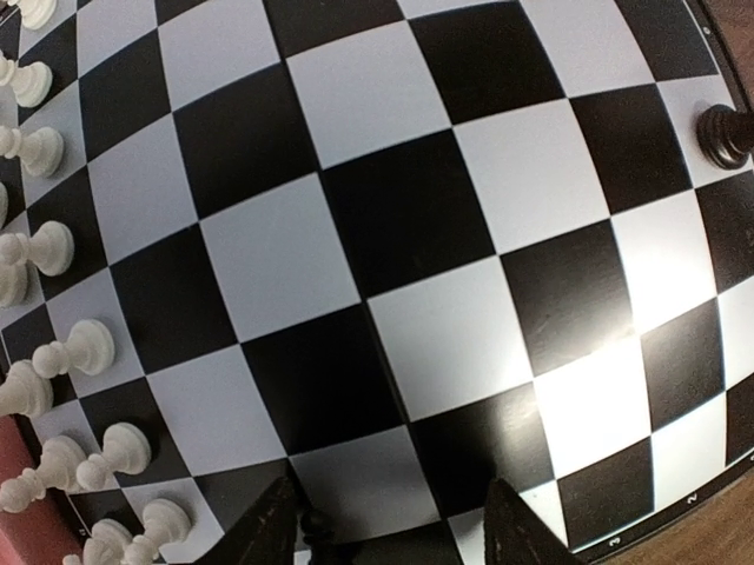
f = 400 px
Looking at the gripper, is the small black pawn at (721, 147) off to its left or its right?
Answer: That's right.
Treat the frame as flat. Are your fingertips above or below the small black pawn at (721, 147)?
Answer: The fingertips appear below the small black pawn at (721, 147) in the frame.
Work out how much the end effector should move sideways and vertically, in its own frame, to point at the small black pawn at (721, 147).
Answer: You'd move 0.091 m right and 0.092 m up.
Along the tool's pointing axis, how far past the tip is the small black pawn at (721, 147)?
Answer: 0.026 m forward.
